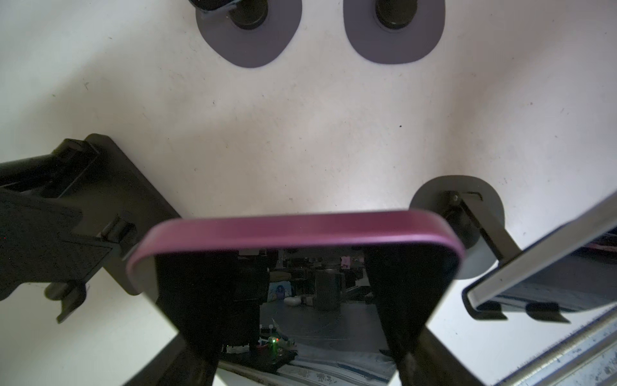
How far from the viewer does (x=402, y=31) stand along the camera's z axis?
17.5cm

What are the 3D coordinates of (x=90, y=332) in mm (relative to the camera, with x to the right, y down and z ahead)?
(-188, 113, 185)

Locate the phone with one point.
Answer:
[300,230]

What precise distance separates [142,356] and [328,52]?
28.9 centimetres

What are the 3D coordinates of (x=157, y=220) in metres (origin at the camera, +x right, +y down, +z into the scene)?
(-0.124, 0.022, 0.177)

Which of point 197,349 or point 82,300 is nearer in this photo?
point 197,349

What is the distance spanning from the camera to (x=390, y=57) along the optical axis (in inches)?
6.95

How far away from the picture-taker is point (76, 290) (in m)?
0.137

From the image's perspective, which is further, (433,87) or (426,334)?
(433,87)

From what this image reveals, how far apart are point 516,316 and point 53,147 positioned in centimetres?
41.6

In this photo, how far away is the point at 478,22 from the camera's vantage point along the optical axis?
0.579 feet

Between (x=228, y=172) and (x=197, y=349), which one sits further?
(x=228, y=172)

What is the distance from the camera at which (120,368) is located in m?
0.186

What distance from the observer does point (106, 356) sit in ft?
0.609

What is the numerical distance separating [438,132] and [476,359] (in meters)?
0.186

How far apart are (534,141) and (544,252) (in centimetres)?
14.6

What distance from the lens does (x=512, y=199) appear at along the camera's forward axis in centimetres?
18.0

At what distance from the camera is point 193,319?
65mm
